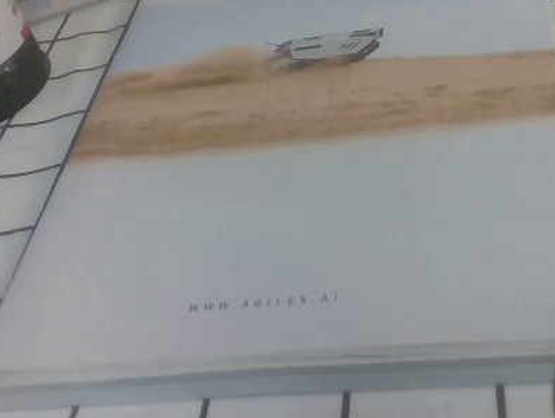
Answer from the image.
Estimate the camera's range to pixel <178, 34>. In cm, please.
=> 44.4 cm.
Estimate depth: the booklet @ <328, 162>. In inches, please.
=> 13.4 in.
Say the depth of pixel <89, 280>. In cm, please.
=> 33.0 cm.
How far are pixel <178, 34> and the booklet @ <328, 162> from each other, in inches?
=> 5.7 in.
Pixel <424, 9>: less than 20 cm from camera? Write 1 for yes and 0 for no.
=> 0
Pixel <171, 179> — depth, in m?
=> 0.361 m.
